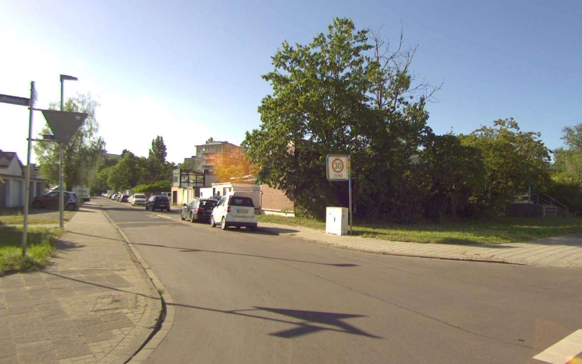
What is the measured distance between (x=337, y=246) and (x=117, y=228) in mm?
9850

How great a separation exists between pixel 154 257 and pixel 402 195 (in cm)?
1600

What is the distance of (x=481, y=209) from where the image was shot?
25417 mm

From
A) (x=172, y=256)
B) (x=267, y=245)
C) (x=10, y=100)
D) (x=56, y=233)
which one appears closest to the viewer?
(x=10, y=100)

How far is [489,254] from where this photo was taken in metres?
10.8

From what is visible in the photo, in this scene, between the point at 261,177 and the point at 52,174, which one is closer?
the point at 261,177

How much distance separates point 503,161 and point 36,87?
78.4 ft

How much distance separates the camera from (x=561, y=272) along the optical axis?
28.4 ft

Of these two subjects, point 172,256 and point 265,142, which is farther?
point 265,142

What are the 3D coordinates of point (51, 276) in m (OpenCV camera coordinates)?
(-4.15, 1.57, 7.15)

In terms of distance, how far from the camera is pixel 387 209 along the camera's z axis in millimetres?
25090

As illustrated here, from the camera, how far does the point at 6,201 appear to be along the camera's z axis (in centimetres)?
3301

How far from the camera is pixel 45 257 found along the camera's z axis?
853 centimetres

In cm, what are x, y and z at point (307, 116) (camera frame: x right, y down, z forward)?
(97, -356, 2334)

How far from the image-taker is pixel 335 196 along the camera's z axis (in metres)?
25.5

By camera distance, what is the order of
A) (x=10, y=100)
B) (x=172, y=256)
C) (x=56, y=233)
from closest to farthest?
1. (x=10, y=100)
2. (x=172, y=256)
3. (x=56, y=233)

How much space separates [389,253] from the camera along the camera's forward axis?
37.7ft

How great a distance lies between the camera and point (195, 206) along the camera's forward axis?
915 inches

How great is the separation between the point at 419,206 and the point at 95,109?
41.3 m

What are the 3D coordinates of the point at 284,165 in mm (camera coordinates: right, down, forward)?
(-283, -818, 20617)

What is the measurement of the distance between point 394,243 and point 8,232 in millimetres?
11685

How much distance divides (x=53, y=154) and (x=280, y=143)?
37.6 metres

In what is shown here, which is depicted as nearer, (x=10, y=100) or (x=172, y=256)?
(x=10, y=100)
